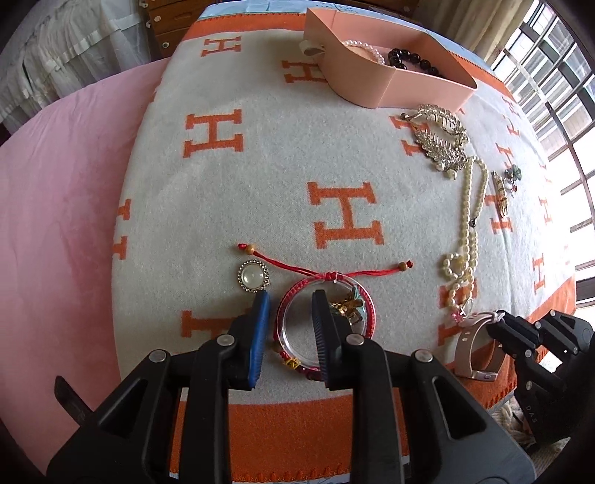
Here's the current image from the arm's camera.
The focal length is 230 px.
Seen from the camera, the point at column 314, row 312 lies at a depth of 0.10 m.
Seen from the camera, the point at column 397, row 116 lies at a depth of 0.17 m.
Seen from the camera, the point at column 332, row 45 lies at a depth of 0.14 m.
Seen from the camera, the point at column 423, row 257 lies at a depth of 0.14 m.
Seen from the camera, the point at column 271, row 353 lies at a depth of 0.12 m.
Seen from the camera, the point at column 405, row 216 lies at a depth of 0.15 m.
